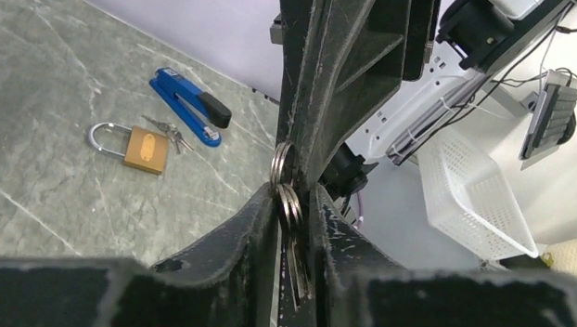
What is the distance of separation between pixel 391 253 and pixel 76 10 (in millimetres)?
688

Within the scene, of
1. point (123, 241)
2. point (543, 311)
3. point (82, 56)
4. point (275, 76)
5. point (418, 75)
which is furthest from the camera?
point (275, 76)

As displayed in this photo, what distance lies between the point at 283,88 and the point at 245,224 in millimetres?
56

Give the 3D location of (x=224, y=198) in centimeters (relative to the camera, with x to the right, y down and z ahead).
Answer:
(-9.2, 5.0, 59.7)

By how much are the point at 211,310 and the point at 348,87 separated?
4.46 inches

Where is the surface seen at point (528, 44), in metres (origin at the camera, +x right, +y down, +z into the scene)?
(0.291, -0.144, 0.460)

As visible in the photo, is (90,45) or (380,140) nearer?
(380,140)

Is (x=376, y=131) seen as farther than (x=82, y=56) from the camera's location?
No

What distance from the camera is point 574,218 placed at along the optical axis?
61.43 inches

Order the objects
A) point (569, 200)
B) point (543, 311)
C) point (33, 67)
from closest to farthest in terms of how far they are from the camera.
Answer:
point (543, 311), point (33, 67), point (569, 200)

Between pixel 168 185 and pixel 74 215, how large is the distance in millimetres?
125

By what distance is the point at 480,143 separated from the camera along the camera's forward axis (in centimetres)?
110.5

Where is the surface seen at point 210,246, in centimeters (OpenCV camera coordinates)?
(-1.7, 1.8, 8.9)

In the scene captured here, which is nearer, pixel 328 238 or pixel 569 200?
pixel 328 238

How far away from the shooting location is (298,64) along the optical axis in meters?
0.136

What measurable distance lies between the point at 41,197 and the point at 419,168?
2.638ft

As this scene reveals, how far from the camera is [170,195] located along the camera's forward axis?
0.546m

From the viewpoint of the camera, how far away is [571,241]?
4.935ft

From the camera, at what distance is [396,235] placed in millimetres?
776

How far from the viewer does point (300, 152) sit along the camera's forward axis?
13.2 centimetres

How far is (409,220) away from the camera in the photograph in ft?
2.749

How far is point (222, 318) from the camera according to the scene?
62 mm

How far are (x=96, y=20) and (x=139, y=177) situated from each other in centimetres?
32.9
